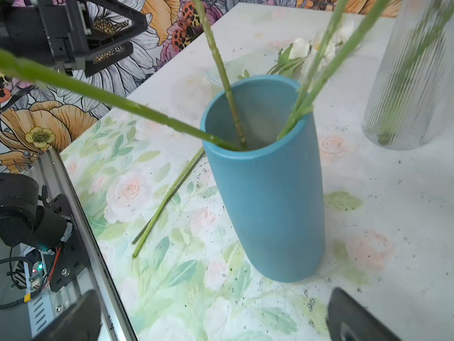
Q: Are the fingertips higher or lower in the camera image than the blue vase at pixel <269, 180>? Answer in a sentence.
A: The fingertips are lower in the camera image.
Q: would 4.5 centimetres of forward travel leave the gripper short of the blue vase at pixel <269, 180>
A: yes
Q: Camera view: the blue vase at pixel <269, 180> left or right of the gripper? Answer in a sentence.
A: To grasp the blue vase at pixel <269, 180>, the jaws have to slide right.
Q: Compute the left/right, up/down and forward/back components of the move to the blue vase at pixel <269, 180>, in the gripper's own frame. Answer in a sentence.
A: The hand-frame displacement from the fingertips to the blue vase at pixel <269, 180> is 3.5 centimetres right, 2.1 centimetres up and 5.8 centimetres forward.
